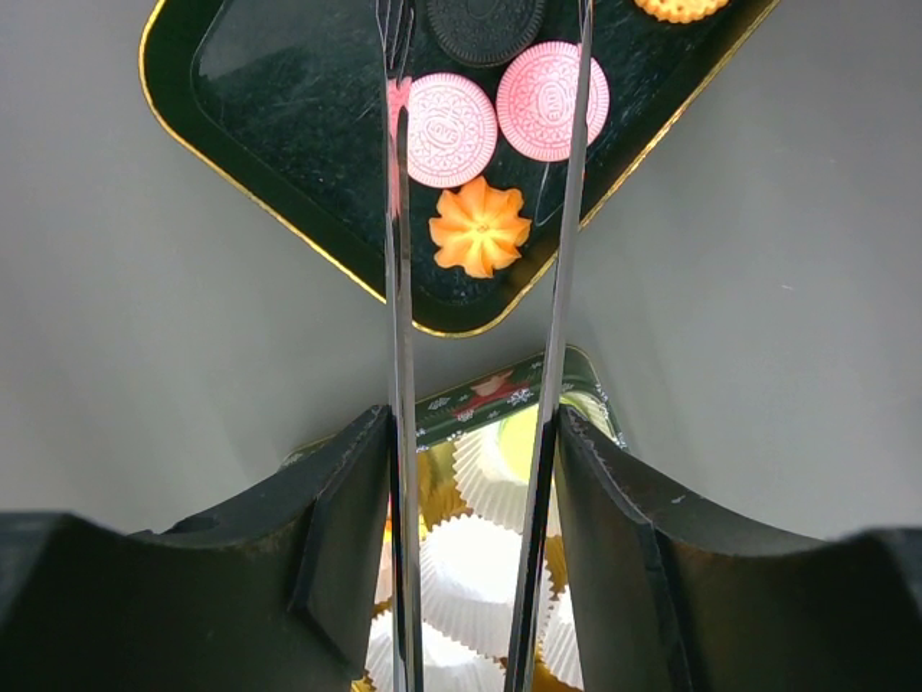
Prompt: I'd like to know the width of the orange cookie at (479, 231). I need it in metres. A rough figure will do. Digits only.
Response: 0.04

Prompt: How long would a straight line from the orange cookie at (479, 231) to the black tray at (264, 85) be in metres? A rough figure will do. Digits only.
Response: 0.11

